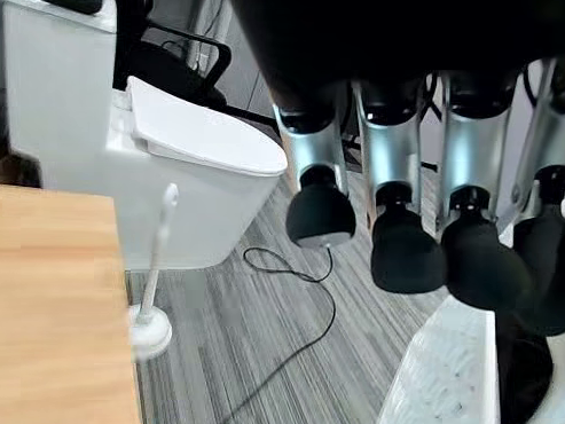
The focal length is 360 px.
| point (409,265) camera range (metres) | 0.084 |
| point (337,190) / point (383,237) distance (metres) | 0.021 |
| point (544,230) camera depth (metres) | 0.081 |
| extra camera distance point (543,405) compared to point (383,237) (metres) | 0.036 |
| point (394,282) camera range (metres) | 0.086 |
